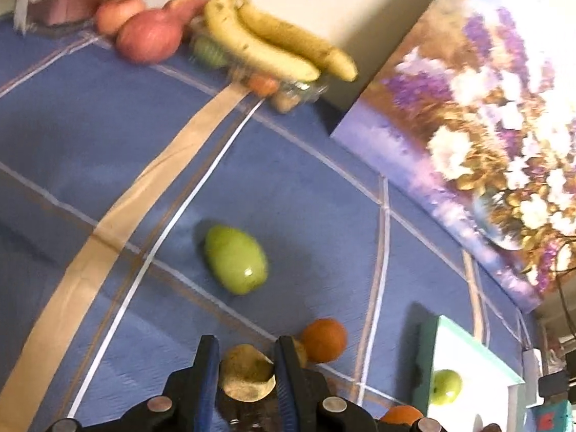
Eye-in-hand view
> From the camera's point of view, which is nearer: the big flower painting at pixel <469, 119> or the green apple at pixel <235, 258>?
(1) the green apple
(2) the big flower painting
(1) the green apple
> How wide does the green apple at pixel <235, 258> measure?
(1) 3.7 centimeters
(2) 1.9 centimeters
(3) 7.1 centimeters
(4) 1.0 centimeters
(1) 3.7 centimeters
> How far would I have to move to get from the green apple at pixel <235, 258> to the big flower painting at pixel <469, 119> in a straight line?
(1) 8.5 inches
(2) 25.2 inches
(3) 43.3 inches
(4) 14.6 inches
(4) 14.6 inches
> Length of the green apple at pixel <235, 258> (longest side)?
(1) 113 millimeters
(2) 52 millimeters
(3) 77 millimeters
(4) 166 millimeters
(2) 52 millimeters
